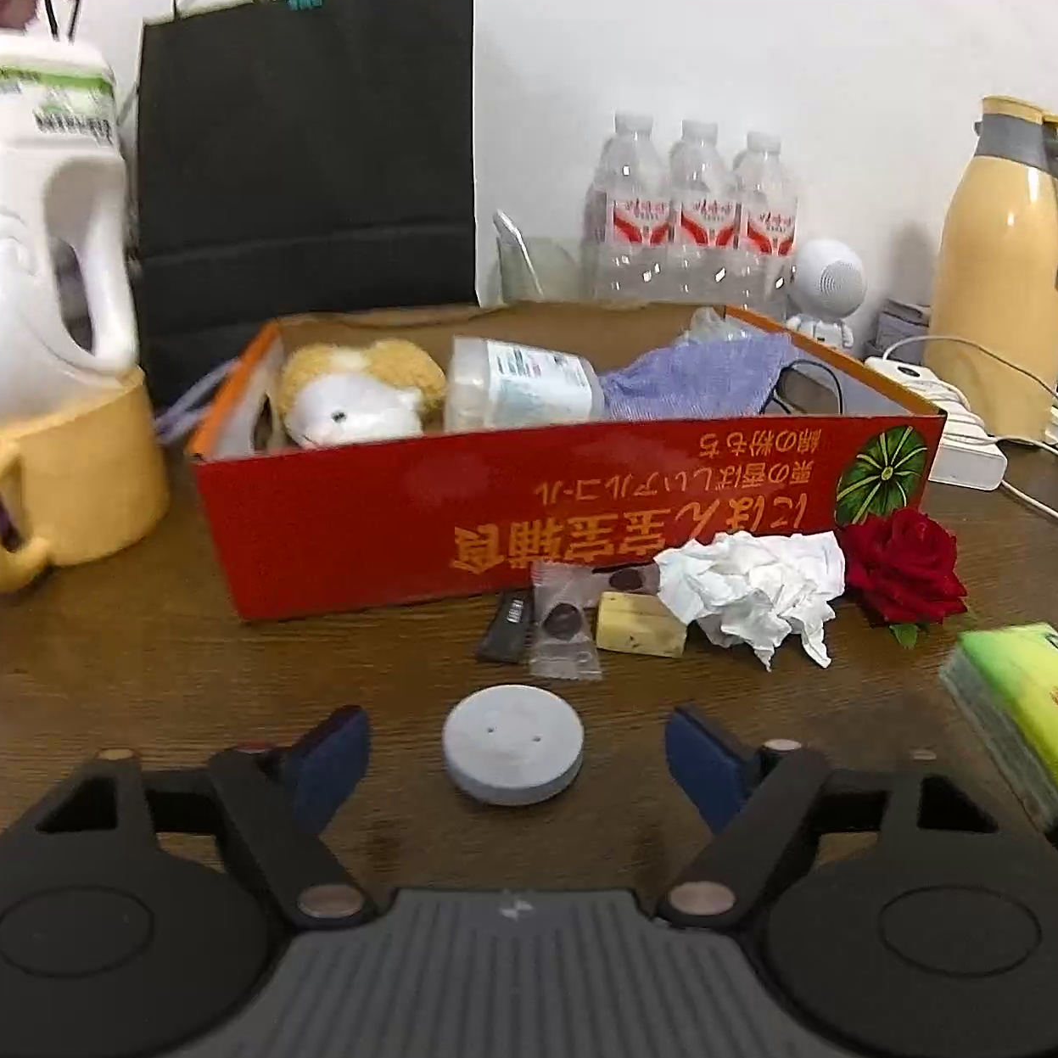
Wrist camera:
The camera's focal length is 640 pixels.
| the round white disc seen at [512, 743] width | 4.0 cm |
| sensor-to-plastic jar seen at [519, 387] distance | 32.2 cm |
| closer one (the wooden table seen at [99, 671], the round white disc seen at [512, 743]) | the round white disc |
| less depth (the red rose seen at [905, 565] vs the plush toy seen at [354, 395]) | the red rose |
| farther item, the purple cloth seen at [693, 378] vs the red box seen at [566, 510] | the purple cloth |
